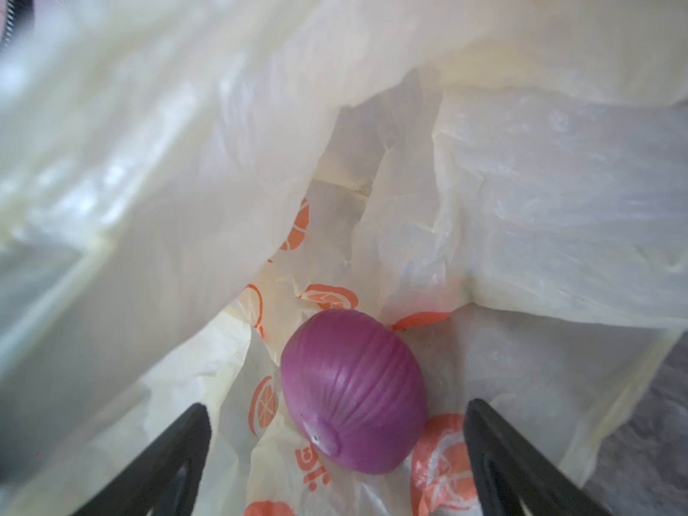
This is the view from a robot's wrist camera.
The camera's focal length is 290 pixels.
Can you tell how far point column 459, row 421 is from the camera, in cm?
About 13.5 centimeters from the camera.

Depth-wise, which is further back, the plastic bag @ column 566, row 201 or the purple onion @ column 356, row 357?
The purple onion is the more distant one.

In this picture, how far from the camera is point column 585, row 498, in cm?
Roughly 6.1 centimeters.

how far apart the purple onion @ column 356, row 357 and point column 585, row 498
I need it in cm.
About 7.5 centimeters apart.

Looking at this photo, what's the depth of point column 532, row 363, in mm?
I'd estimate 130 millimeters.

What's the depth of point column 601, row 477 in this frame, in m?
Around 0.112 meters.

